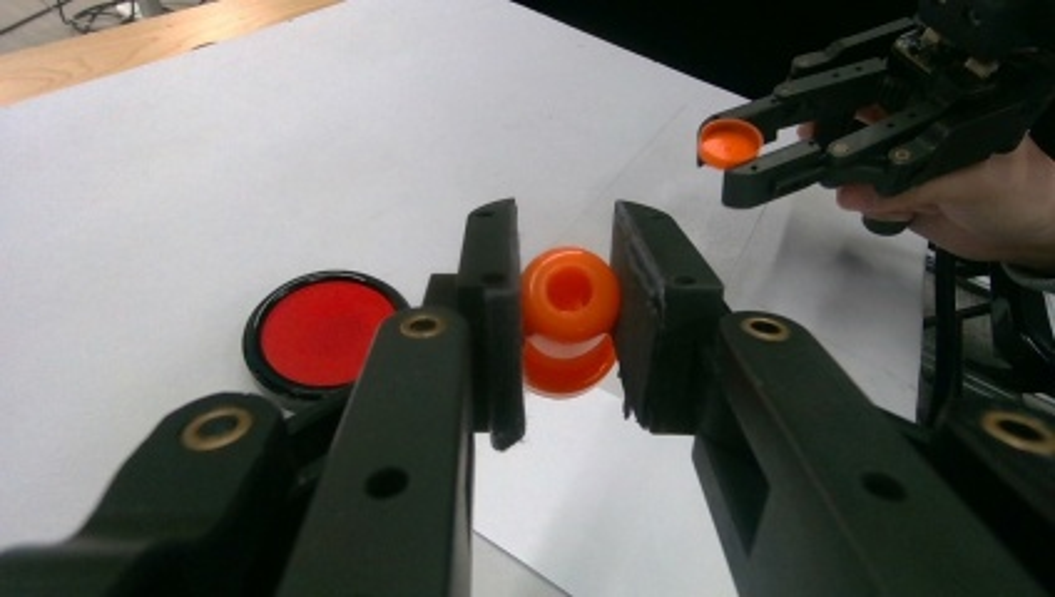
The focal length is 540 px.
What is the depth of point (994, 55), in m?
0.208
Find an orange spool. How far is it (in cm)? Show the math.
Location: (568, 284)
Opposite edges: (571, 247), (571, 396)
Size in the image = 396 - 247 = 149 px
True size ~ 2.9 cm
Depth = focal length * true size / size in the image = 540 * 2.9 / 149 = 10.5 cm
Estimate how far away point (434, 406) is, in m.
0.061
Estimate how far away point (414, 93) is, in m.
0.384
